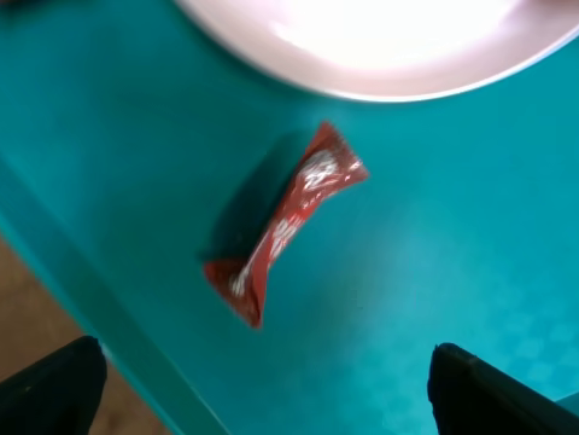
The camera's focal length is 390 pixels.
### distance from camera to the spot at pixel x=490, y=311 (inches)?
7.7in

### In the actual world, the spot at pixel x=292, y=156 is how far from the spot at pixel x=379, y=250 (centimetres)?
5.9cm

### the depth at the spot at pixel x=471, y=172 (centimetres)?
17.0cm

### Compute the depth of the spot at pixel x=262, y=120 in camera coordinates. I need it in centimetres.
15.8cm

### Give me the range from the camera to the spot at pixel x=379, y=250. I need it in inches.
7.1in

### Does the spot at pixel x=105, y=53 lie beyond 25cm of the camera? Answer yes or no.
no

